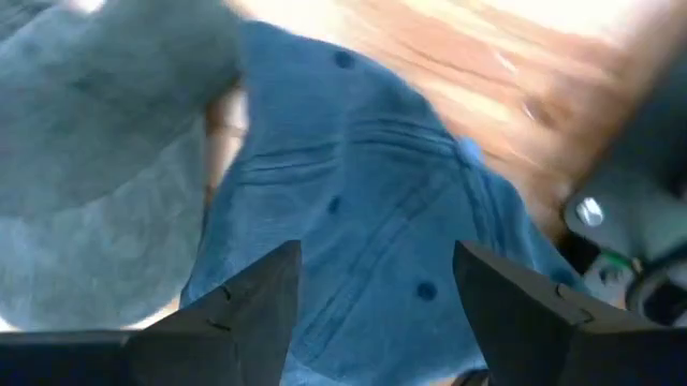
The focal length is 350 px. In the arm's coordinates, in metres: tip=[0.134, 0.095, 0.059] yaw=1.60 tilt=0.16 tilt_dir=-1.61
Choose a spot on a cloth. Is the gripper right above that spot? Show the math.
Cloth: pixel (354, 180)
Going straight down, the gripper lands at: (394, 181)
Offset right in the picture ≈ -0.020 m
Offset up in the picture ≈ 0.000 m
Picture right, in the arm's axes = (cos(yaw), sin(yaw)) = (cos(1.60), sin(1.60)) = (-0.029, 1.000)
Picture up, in the arm's axes = (-sin(yaw), cos(yaw)) = (-1.000, -0.029)
Move = offset right × picture right + offset up × picture up = -0.020 × (-0.029, 1.000) + 0.000 × (-1.000, -0.029) = (0.001, -0.020) m
Goal = tip + move = (0.134, 0.095) + (0.001, -0.020) = (0.135, 0.075) m
Length of the move = √(0.001² + (-0.020)²) = 0.02002 m
Lined up (within 0.02 m)? 0.02002 ≥ 0.02, so no
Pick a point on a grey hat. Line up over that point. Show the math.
Grey hat: pixel (115, 73)
Going straight down, the gripper lands at: (394, 181)
Offset right in the picture ≈ -0.152 m
Offset up in the picture ≈ 0.052 m
Picture right, in the arm's axes = (cos(yaw), sin(yaw)) = (cos(1.60), sin(1.60)) = (-0.029, 1.000)
Picture up, in the arm's axes = (-sin(yaw), cos(yaw)) = (-1.000, -0.029)
Move = offset right × picture right + offset up × picture up = -0.152 × (-0.029, 1.000) + 0.052 × (-1.000, -0.029) = (-0.048, -0.154) m
Goal = tip + move = (0.134, 0.095) + (-0.048, -0.154) = (0.086, -0.059) m
Length of the move = √((-0.048)² + (-0.154)²) = 0.161 m
Lined up before moving (within 0.02 m)? 0.161 ≥ 0.02, so no
